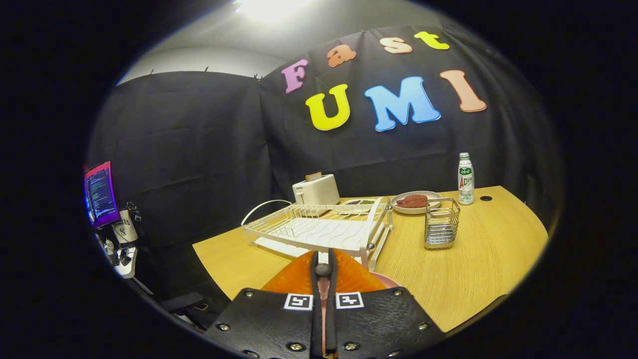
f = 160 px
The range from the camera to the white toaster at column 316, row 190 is 25.8 in.
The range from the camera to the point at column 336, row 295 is 2.6 in.
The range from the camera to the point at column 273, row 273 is 11.5 in.
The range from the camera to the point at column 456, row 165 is 22.2 in.
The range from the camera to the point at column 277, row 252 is 15.6 in.
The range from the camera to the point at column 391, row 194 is 31.2 in.
